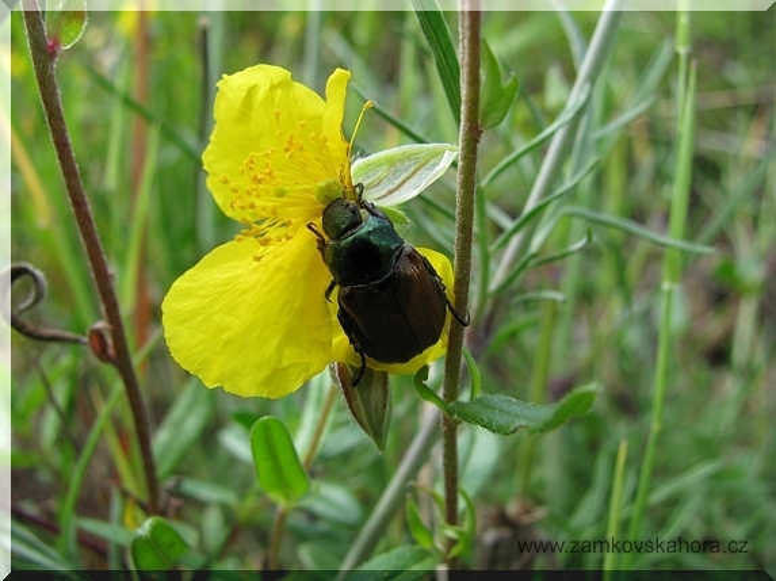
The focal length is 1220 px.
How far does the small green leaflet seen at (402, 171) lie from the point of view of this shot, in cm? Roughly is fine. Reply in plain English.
About 7cm from the camera.
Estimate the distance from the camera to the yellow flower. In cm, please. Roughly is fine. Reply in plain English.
Depth: 7cm.
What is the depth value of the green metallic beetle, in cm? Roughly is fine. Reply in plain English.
Roughly 7cm.
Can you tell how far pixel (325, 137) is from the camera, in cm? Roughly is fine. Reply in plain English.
Estimated at 7cm.
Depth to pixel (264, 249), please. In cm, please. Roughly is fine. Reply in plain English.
The depth is 7cm.
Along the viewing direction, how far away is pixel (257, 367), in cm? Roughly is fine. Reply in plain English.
Maybe 7cm.
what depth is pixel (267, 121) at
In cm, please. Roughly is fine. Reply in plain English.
It's roughly 7cm from the lens.
